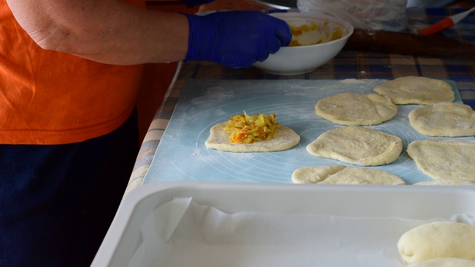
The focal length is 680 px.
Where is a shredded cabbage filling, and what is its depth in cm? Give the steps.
Pixel: (251, 128)
Edges: (225, 130), (278, 125)
Size in pixels = √((278 − 225)² + (130 − 125)²) = 53 px
Physical size ≈ 7.5 cm
Distance = focal length × physical size ÷ size in pixels = 680 × 7.5 ÷ 53 = 96.2 cm
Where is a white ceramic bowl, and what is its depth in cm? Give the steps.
Pixel: (307, 52)
Edges: (264, 71), (344, 21)
Size in pixels = √((344 − 264)² + (71 − 21)²) = 94 px
Physical size ≈ 15.5 cm
Distance = focal length × physical size ÷ size in pixels = 680 × 15.5 ÷ 94 = 112.1 cm
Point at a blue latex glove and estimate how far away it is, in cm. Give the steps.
Pixel: (236, 37)
Edges: (188, 40), (291, 35)
Size in pixels = √((291 − 188)² + (40 − 35)²) = 103 px
Physical size ≈ 15.5 cm
Distance = focal length × physical size ÷ size in pixels = 680 × 15.5 ÷ 103 = 102.3 cm
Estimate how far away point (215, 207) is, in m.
0.735
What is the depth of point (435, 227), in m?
0.702
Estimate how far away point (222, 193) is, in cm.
72.8
